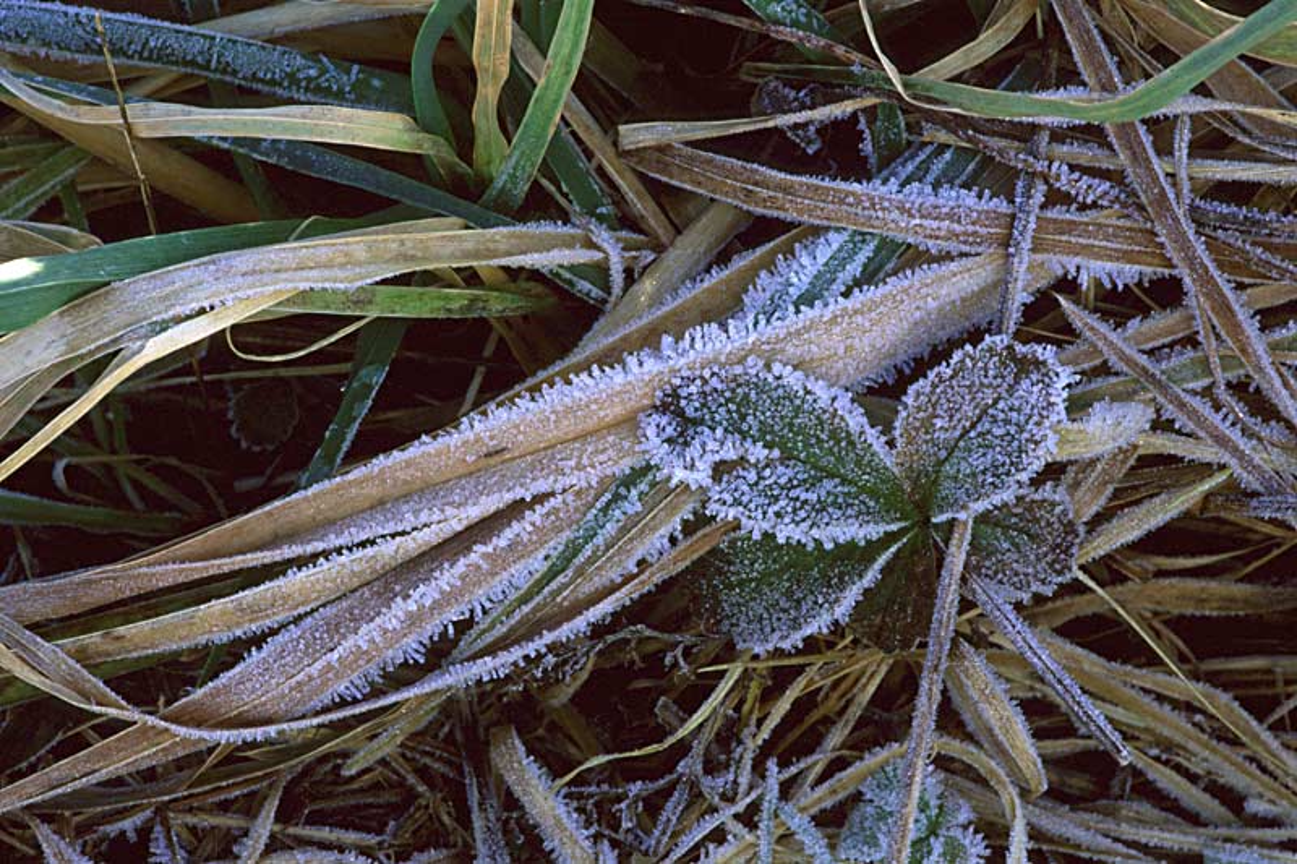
Width across the plant stem @ (929, 689), please.
About 0.003m.

Is the frosted leaf @ (777, 453) small enough across to fit a 0.041m opening? Write 1 for yes and 0 for no.
1

The green grass blade @ (420, 302) width?
About 0.004m.

Looking at this picture, how long is the frosted leaf @ (777, 453)?
About 0.037m.

Would you mind estimating how wide the dry grass blade @ (1177, 401) is?
About 0.003m.

Tell me how far into the scene the green grass blade @ (420, 302) sits, measured from the camera.
About 0.220m.

